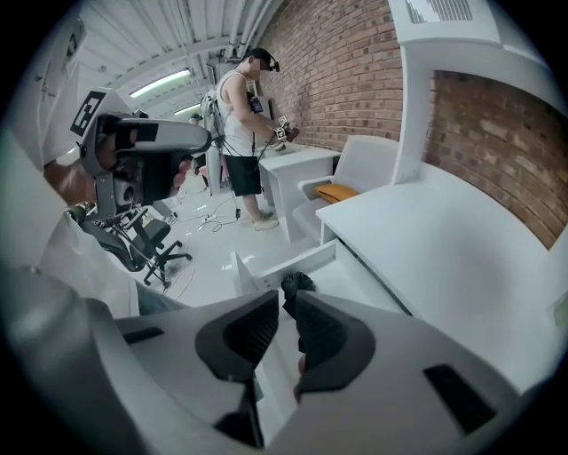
Is the spot at (184, 136) in front of the spot at (321, 163), as seen from the camera? (Y/N) Y
I need to know if the spot at (389, 220) is closer than 64 centimeters to the camera. (Y/N) Y
Of the spot at (315, 218) and the spot at (184, 290), which one is farther from the camera? The spot at (184, 290)
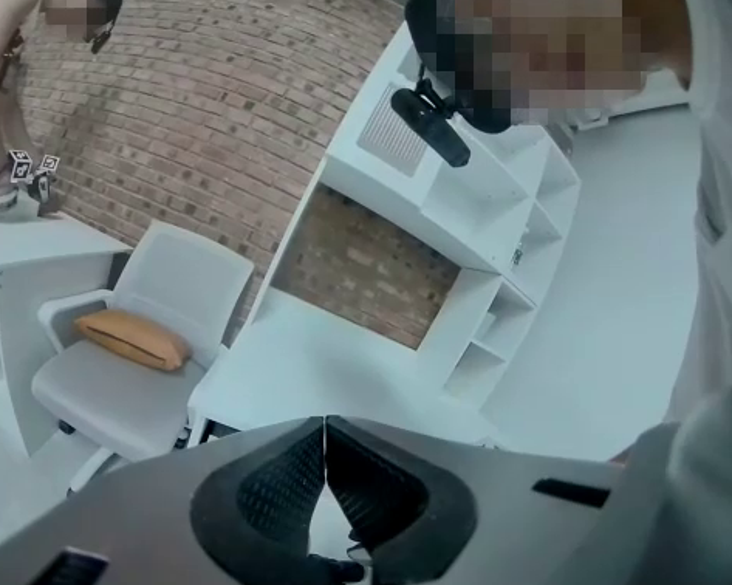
Is the spot at (147, 201) in front of the orange cushion seen at (138, 341), as seen from the camera? (Y/N) N
I need to know if the spot at (192, 441) is closer than 60 centimeters to the camera. (Y/N) Y
Of the spot at (514, 201) and the spot at (283, 407), which one is farther from the camera? The spot at (514, 201)
